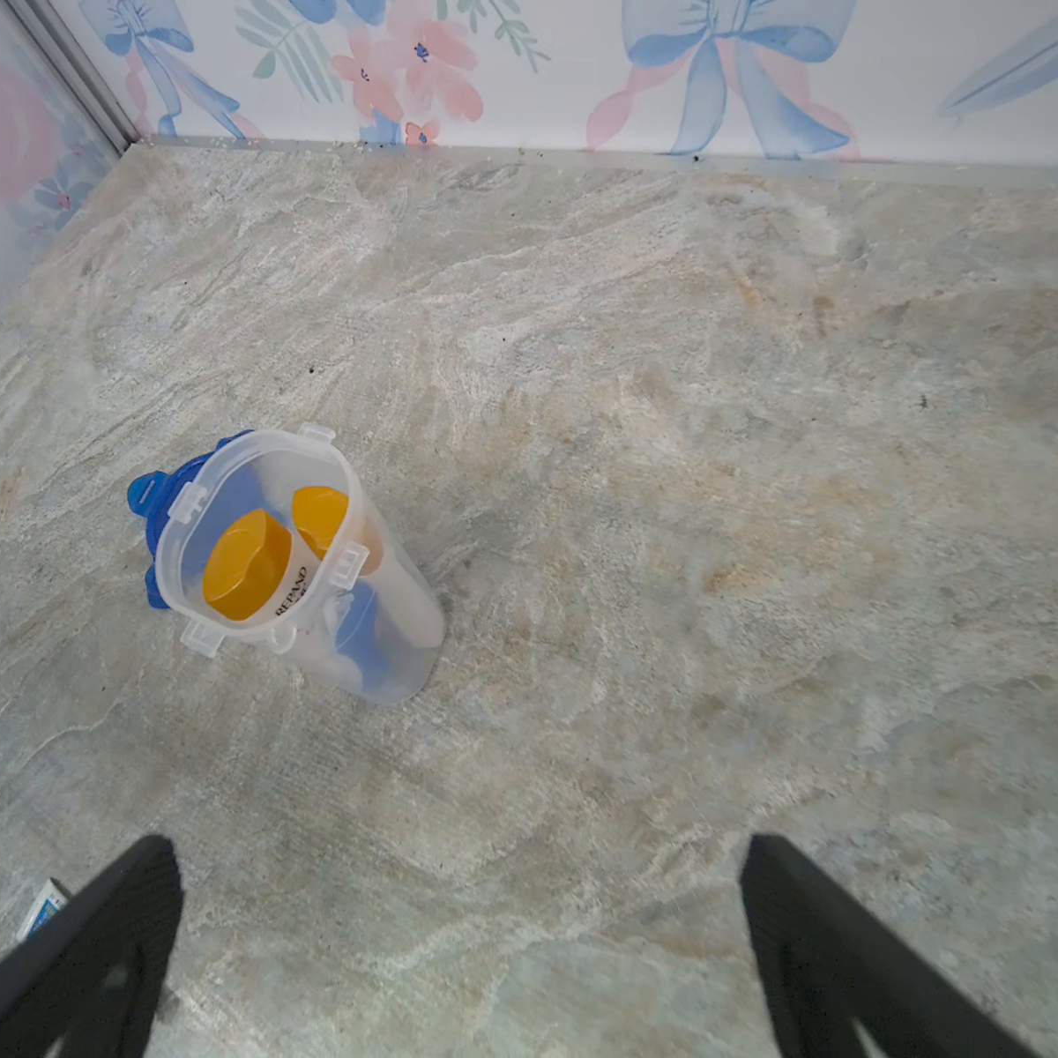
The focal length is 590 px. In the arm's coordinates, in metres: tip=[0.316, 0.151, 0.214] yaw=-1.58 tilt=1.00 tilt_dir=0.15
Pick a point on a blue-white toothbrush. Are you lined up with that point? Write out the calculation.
Blue-white toothbrush: at (362, 631)
Spot straight below the gripper: (581, 882)
Gap right in the image ≈ -0.073 m
Gap up in the image ≈ 0.082 m
Image right, in the arm's axes = (cos(yaw), sin(yaw)) = (cos(-1.58), sin(-1.58)) = (-0.009, -1.000)
Image up, in the arm's axes = (-sin(yaw), cos(yaw)) = (1.000, -0.009)
Move = gap right × image right + gap up × image up = -0.073 × (-0.009, -1.000) + 0.082 × (1.000, -0.009) = (0.083, 0.072) m
Target = tip + move = (0.316, 0.151) + (0.083, 0.072) = (0.399, 0.223) m
Length of the move = √(0.083² + 0.072²) = 0.110 m
Lined up (within 0.02 m)? 0.110 ≥ 0.02, so no
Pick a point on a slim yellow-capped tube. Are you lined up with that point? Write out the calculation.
Slim yellow-capped tube: at (319, 517)
Spot straight below the gripper: (581, 882)
Gap right in the image ≈ -0.085 m
Gap up in the image ≈ 0.120 m
Image right, in the arm's axes = (cos(yaw), sin(yaw)) = (cos(-1.58), sin(-1.58)) = (-0.009, -1.000)
Image up, in the arm's axes = (-sin(yaw), cos(yaw)) = (1.000, -0.009)
Move = gap right × image right + gap up × image up = -0.085 × (-0.009, -1.000) + 0.120 × (1.000, -0.009) = (0.121, 0.084) m
Target = tip + move = (0.316, 0.151) + (0.121, 0.084) = (0.437, 0.235) m
Length of the move = √(0.121² + 0.084²) = 0.147 m
Lined up (within 0.02 m)? 0.147 ≥ 0.02, so no
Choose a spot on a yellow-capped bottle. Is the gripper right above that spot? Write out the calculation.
Yellow-capped bottle: at (248, 567)
Spot straight below the gripper: (581, 882)
Gap right in the image ≈ -0.114 m
Gap up in the image ≈ 0.102 m
Image right, in the arm's axes = (cos(yaw), sin(yaw)) = (cos(-1.58), sin(-1.58)) = (-0.009, -1.000)
Image up, in the arm's axes = (-sin(yaw), cos(yaw)) = (1.000, -0.009)
Move = gap right × image right + gap up × image up = -0.114 × (-0.009, -1.000) + 0.102 × (1.000, -0.009) = (0.103, 0.113) m
Target = tip + move = (0.316, 0.151) + (0.103, 0.113) = (0.419, 0.264) m
Length of the move = √(0.103² + 0.113²) = 0.153 m
Lined up (within 0.02 m)? 0.153 ≥ 0.02, so no
